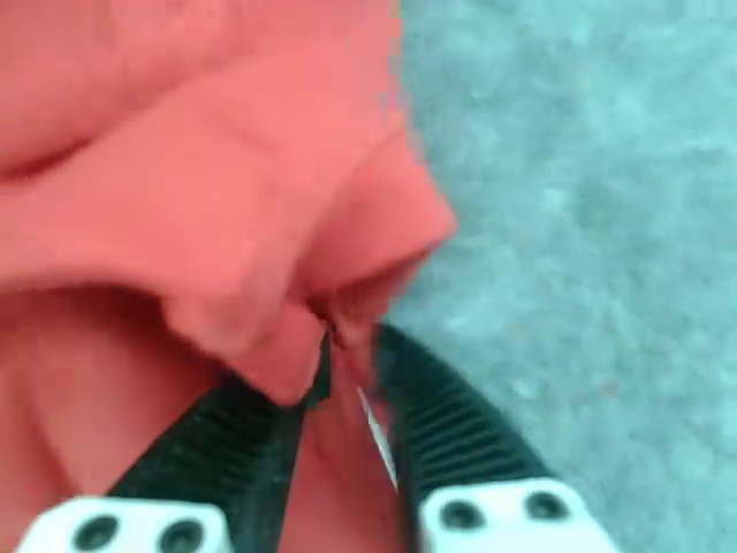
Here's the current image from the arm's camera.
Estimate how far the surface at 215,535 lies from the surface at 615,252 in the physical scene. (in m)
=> 0.101 m
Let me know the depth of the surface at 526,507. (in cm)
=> 7.6 cm
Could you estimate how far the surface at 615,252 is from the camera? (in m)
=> 0.121 m
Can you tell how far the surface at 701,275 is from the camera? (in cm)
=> 12.4 cm
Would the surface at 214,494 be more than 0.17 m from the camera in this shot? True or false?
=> False
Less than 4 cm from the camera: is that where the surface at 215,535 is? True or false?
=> False
